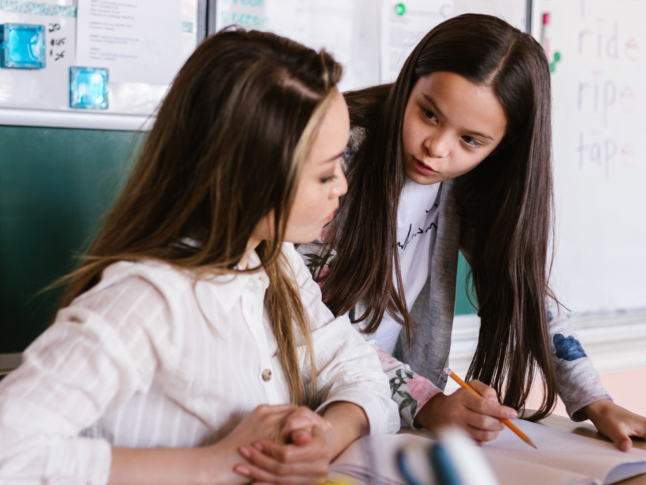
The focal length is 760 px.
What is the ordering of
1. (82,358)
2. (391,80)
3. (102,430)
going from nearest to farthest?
(82,358)
(102,430)
(391,80)

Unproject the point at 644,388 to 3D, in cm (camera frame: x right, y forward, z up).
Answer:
(101, 240, -46)

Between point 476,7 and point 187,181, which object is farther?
point 476,7

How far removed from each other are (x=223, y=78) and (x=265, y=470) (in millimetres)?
393

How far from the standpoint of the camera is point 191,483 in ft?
2.30

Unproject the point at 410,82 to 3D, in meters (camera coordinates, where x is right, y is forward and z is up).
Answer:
(0.14, 1.23, 0.26)

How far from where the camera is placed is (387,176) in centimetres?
122

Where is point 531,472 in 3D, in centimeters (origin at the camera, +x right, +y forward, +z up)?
(20, 73, -22)

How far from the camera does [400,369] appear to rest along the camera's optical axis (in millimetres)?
1071

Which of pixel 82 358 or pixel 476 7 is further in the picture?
pixel 476 7

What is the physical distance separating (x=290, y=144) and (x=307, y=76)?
0.27 feet

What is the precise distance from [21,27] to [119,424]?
910mm

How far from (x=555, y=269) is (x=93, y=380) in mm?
1784

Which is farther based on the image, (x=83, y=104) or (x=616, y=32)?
(x=616, y=32)

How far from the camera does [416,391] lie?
1018 mm

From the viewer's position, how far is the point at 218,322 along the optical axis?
0.81 meters

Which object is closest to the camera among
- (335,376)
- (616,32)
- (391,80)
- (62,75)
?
(335,376)

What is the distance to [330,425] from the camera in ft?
2.68

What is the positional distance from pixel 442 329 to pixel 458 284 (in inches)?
32.0

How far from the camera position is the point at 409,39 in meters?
1.89

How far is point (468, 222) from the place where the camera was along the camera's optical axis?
1357 mm

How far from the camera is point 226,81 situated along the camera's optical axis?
0.78 meters

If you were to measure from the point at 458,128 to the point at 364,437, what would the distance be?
0.51m
